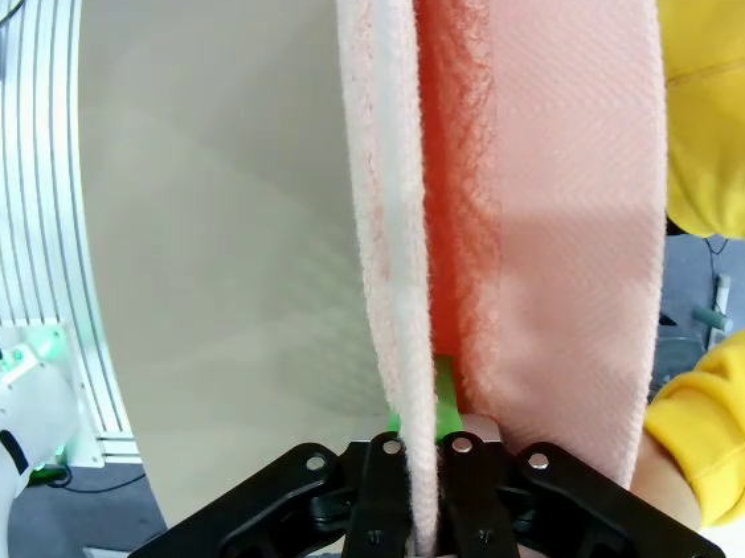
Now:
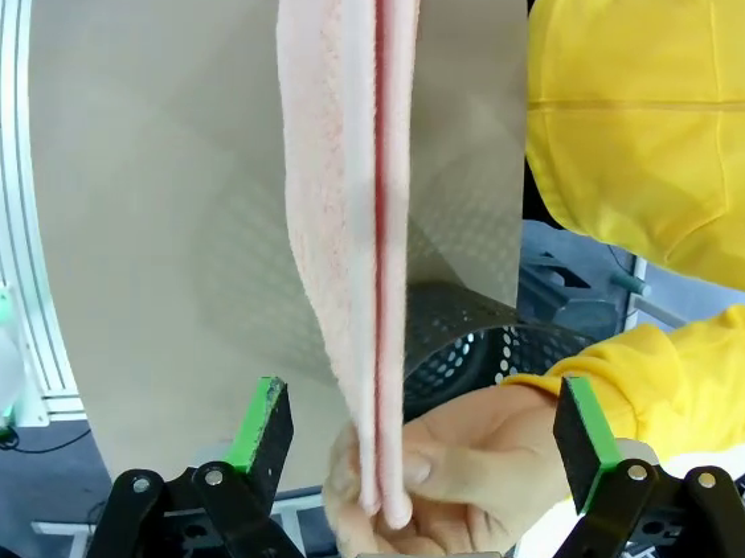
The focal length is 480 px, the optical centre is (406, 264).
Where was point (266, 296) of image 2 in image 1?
[346, 347]
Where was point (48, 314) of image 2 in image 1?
[104, 354]
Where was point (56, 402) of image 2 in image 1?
[111, 444]
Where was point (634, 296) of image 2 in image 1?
[715, 332]
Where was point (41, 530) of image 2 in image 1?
[93, 556]
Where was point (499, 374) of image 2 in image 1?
hidden
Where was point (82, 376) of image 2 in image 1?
[139, 425]
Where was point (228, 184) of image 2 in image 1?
[303, 223]
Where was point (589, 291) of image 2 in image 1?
[673, 328]
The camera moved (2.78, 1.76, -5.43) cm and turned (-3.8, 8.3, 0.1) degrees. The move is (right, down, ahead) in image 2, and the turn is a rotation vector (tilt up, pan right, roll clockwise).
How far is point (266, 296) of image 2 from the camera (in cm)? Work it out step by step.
Match in image 1: (346, 347)
Lens distortion: small
With the camera's turn undone = (346, 347) rotated by (3.8, -8.3, -0.1) degrees = (275, 317)
Disparity in y = 317 - 296 = 21 px
Pixels from centre = 317 - 264 = 53 px
Depth = (focal length * move down - pixels from centre * move ahead) / disparity = (480 * 1.76 - 53 * (-5.43)) / 21 = (844.8 - (-287.79)) / 21 = 1132.59 / 21 = 53.9 cm
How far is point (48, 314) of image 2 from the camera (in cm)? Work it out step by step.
Match in image 1: (104, 354)
Lens distortion: too large to triangulate
Depth ~ 57.6 cm
